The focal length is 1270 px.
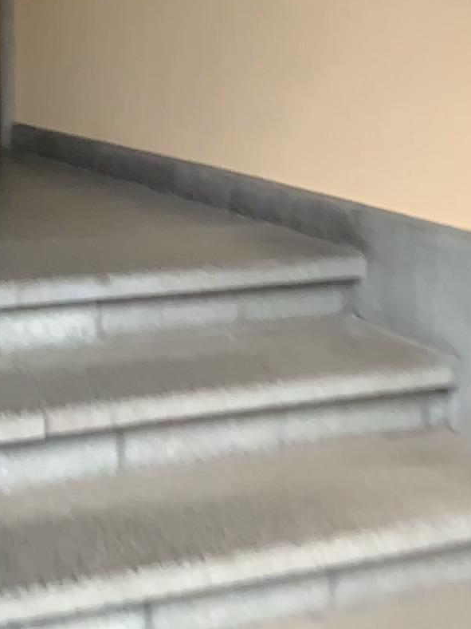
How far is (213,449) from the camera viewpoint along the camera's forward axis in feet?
7.34

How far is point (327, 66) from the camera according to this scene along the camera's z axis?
2.78 metres

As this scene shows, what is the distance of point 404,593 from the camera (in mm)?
2067

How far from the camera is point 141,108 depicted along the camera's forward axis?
3.72m

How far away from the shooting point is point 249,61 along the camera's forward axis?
122 inches

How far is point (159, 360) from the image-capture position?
2376 millimetres

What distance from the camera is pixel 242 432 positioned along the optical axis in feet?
7.42

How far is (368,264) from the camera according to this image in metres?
2.62
